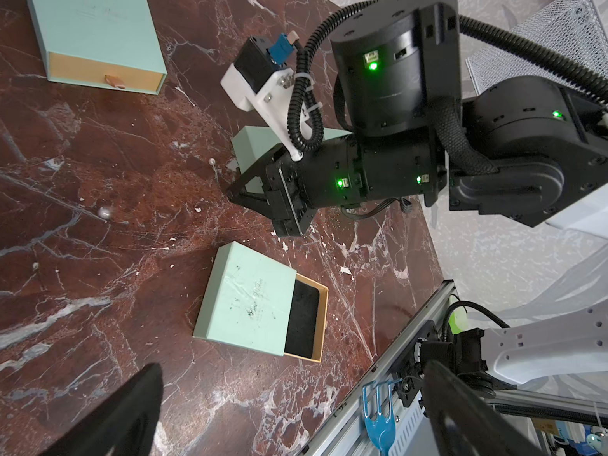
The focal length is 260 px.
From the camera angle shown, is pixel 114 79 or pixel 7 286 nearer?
pixel 7 286

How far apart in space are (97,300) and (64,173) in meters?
0.105

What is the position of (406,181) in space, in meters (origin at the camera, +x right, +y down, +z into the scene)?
(0.077, -0.033, 0.201)

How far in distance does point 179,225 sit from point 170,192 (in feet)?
0.110

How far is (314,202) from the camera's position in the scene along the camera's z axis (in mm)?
236

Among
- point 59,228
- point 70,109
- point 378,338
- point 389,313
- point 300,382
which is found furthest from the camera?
point 389,313

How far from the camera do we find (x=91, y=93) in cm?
23.8

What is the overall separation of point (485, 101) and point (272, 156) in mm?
161

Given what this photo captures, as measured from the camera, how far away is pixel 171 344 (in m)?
0.239

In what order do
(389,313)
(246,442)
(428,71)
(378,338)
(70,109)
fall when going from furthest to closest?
(389,313), (378,338), (246,442), (70,109), (428,71)

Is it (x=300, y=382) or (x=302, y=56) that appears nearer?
(x=302, y=56)

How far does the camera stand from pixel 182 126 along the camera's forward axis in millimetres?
296

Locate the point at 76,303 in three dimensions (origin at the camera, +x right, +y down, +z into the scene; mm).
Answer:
(-181, 56, 199)

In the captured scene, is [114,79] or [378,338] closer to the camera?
[114,79]

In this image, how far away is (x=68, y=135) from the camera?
21.9 cm

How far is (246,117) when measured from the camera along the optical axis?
0.367 metres

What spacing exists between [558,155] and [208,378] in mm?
313

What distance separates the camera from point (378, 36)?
5.56 inches

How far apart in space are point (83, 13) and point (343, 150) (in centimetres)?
24.8

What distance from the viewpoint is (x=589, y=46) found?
0.509m

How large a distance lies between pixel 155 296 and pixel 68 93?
188 mm

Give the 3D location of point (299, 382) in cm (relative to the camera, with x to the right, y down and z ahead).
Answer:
(-0.6, 18.2, 33.0)

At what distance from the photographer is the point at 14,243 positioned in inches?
7.19
